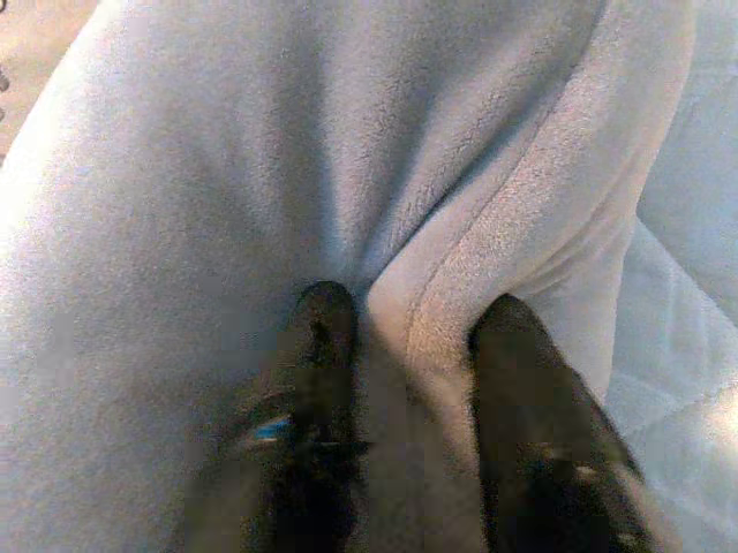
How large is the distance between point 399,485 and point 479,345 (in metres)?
0.03

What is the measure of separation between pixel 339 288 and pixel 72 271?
0.154 feet

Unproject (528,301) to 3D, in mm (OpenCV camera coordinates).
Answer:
(31, 6, 91)

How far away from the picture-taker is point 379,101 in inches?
3.28

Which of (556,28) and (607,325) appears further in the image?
(607,325)

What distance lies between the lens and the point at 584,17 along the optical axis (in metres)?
0.07

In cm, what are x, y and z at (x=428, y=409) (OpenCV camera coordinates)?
(1.1, 2.6, 8.6)

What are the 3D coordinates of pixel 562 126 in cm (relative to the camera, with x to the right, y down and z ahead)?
(3.3, -2.5, 7.9)

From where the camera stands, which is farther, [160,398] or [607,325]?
[607,325]

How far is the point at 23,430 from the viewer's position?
0.227 ft

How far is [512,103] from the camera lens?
3.15 inches

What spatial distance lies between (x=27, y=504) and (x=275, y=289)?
0.05 metres

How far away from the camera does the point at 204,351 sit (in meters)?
0.08

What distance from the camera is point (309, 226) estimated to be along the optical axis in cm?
9.1

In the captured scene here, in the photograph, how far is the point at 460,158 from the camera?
0.272ft

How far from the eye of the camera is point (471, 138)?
82 mm

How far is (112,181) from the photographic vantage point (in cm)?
7.9

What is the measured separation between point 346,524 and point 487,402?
0.090 feet

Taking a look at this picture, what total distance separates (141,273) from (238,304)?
0.02m
